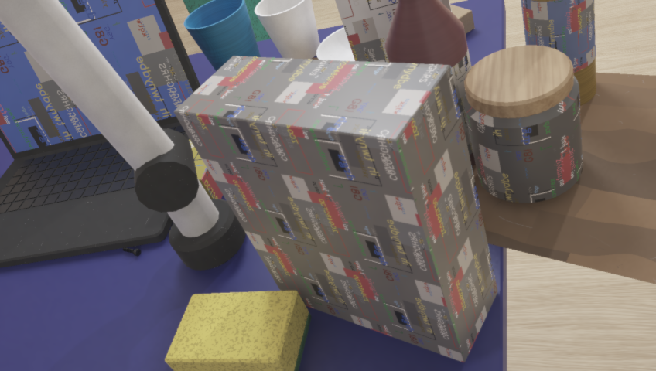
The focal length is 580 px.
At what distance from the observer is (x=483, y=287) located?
1.323 ft

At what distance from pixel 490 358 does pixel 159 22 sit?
0.533 m

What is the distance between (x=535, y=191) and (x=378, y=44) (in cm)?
19.4

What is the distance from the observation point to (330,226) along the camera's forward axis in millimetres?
364

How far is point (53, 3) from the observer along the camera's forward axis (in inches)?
15.83

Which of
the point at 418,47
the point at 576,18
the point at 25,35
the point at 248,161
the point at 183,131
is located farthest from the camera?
the point at 183,131

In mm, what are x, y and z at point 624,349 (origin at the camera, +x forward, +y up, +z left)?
(1047, -298, -537)

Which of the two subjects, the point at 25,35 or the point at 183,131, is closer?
the point at 25,35

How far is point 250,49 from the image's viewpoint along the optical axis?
0.783 m

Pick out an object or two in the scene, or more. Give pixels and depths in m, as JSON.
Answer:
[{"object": "box", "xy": [353, 190], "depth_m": 0.322}, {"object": "jar", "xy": [524, 123], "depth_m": 0.427}, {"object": "cup", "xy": [223, 32], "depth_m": 0.745}]

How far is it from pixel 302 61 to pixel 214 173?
0.100 meters

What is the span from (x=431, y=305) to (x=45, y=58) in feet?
1.041

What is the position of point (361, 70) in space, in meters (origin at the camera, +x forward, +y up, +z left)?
(0.331, 0.066, -0.019)

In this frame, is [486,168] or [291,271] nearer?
[291,271]

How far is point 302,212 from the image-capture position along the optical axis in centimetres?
37.2

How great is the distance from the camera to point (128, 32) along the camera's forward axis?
705 millimetres

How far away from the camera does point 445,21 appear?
46.0cm

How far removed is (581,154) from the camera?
0.473 meters
